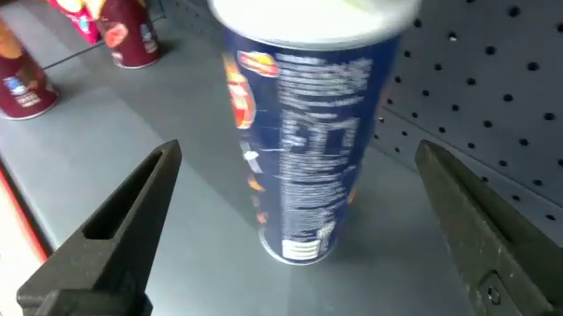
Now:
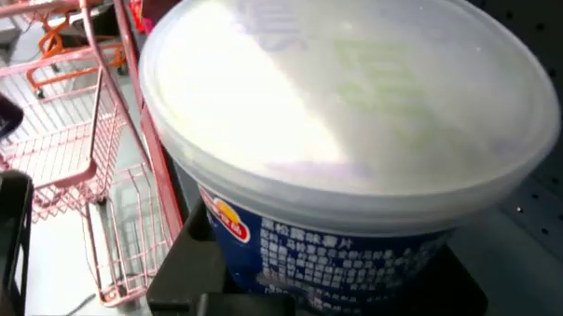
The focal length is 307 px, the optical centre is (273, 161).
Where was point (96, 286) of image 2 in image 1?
out of view
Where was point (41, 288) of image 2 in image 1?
out of view
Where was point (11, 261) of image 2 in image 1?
out of view
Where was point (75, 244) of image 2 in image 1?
out of view
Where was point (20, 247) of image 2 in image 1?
out of view
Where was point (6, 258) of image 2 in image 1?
out of view
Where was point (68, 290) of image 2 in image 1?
out of view
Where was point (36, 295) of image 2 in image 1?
out of view
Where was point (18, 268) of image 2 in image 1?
out of view
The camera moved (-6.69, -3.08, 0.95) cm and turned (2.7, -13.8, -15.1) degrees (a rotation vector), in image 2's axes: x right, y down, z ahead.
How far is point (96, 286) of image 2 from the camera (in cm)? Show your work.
Same point in image 1: out of view, so can't triangulate
Estimated depth: about 108.6 cm
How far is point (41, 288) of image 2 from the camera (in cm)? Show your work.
Same point in image 1: out of view, so can't triangulate
Estimated depth: about 116.1 cm
